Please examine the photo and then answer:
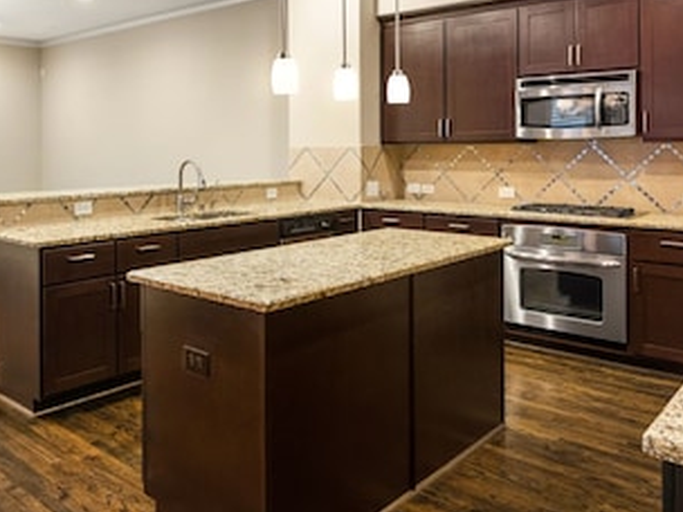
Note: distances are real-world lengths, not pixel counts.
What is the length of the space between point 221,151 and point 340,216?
2.64m

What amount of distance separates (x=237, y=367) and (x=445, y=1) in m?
3.87

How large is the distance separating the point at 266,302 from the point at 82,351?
6.24ft

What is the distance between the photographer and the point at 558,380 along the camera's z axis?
4.17m

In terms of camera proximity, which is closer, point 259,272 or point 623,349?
point 259,272

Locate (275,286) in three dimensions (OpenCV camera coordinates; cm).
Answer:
(-22, 9, 215)

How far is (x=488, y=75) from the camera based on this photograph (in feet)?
16.3

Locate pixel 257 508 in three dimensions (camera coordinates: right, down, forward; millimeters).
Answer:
(-266, 742, 2112)

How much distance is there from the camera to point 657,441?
1.11 m

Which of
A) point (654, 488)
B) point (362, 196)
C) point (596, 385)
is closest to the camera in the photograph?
point (654, 488)

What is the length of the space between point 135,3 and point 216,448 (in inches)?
245

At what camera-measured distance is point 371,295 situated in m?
2.45

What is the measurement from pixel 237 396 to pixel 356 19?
3836 millimetres

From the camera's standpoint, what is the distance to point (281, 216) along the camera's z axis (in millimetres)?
4513

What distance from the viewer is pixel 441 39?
5.15 m

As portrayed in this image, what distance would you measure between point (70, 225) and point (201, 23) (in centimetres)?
432

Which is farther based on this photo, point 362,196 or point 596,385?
point 362,196

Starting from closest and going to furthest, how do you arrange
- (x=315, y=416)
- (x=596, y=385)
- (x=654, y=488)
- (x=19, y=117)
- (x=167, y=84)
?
(x=315, y=416), (x=654, y=488), (x=596, y=385), (x=167, y=84), (x=19, y=117)

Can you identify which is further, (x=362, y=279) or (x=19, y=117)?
(x=19, y=117)

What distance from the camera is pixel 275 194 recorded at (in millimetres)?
5452

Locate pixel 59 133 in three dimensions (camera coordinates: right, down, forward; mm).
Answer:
(-4073, -1751, 9135)

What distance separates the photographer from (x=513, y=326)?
4799 mm

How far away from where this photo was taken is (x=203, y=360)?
2172 millimetres
